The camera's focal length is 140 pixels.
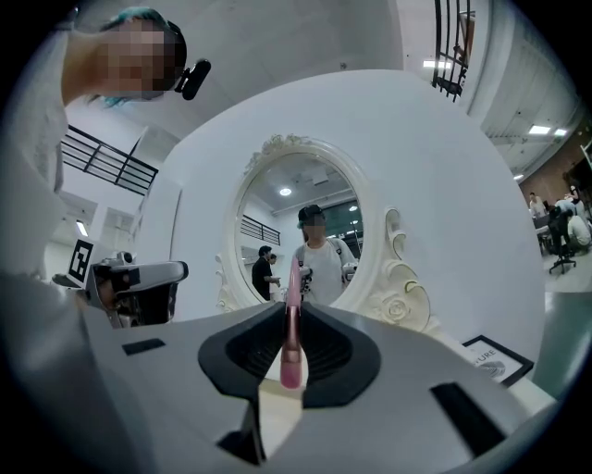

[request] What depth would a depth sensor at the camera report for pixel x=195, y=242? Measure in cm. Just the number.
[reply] 69.1
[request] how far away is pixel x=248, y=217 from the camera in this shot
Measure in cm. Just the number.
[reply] 55.6
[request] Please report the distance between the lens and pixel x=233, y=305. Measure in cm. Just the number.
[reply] 43.4
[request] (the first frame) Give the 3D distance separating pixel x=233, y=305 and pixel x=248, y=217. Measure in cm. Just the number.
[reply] 34.1
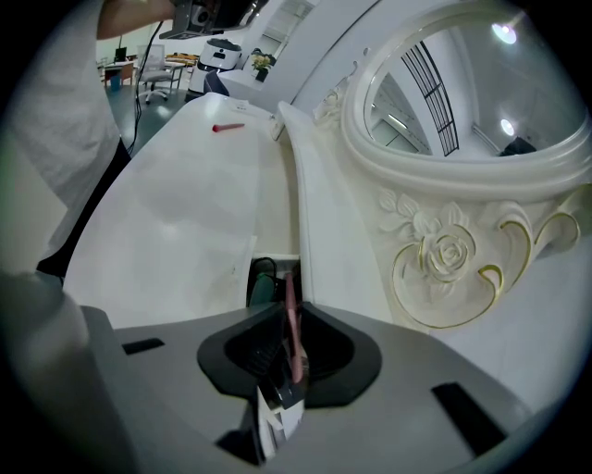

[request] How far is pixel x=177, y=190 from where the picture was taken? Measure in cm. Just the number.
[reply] 17.1
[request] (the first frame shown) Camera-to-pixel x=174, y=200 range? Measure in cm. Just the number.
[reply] 92.5
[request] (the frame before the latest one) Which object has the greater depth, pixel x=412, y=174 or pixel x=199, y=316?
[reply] pixel x=199, y=316
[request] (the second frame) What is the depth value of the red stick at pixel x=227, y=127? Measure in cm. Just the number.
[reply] 29.7
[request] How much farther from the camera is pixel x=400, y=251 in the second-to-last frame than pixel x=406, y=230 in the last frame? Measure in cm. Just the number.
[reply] 11.3
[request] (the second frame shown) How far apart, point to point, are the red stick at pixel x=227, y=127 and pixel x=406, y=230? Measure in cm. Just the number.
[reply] 46.0
